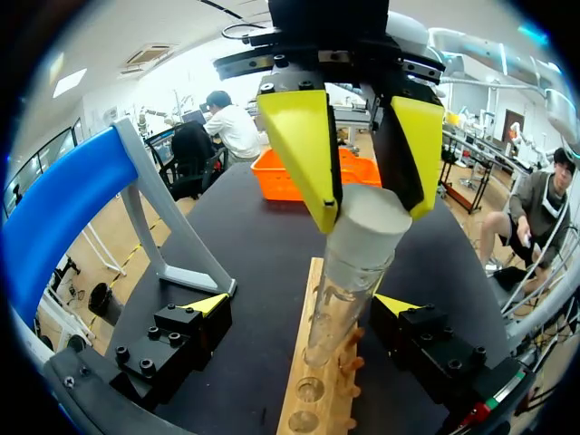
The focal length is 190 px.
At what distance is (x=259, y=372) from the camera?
0.18m

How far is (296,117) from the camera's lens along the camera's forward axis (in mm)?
73

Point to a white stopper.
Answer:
(367, 226)

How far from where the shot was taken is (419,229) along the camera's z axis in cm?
35.5

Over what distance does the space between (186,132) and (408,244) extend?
129.4cm

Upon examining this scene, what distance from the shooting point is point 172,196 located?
116.6 centimetres

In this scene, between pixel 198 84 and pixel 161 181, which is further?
pixel 198 84

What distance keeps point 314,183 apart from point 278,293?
0.774 feet

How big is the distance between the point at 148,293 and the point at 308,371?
0.31 m

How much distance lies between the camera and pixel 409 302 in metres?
0.24

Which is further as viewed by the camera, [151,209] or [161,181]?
[151,209]

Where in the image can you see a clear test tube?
[337, 300]

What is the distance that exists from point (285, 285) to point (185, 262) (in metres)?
0.20

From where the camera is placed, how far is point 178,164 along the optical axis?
111.8 centimetres

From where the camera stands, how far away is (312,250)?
0.33 metres

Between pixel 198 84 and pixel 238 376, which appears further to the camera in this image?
pixel 198 84

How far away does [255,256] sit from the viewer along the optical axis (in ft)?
1.08

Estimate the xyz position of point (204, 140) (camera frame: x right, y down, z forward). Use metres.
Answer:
(-0.629, -0.570, 1.074)

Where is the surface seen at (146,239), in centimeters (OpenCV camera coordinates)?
(-23.5, 2.0, 22.7)
